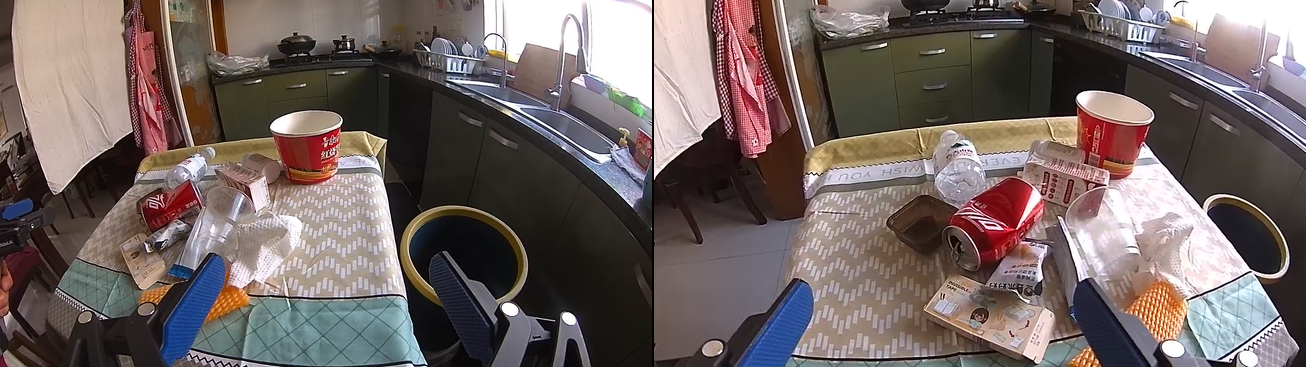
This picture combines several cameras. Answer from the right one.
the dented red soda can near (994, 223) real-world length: 122 millimetres
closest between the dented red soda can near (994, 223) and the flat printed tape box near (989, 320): The flat printed tape box
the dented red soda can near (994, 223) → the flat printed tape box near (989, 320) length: 95 millimetres
